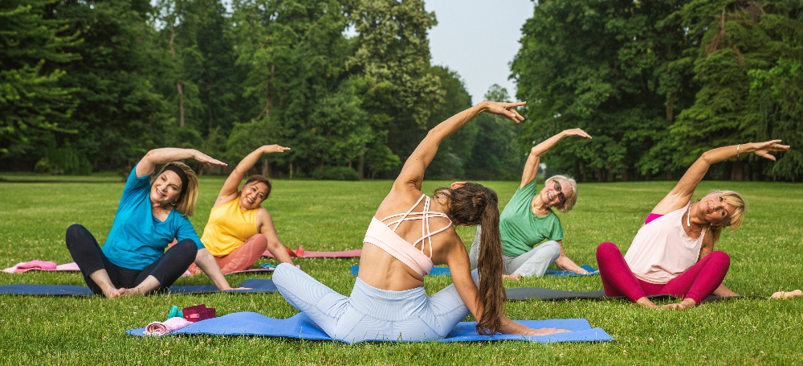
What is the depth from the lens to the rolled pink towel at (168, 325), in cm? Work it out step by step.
Edge pixels: (143, 334), (193, 322)
Real span parallel to the image plane ≈ 36.6 cm
Span in the image = √((193 − 143)² + (334 − 322)²) = 51 px
Focal length ≈ 660 px
Distance = focal length × real span / span in the image = 660 × 36.6 / 51 = 473.6 cm
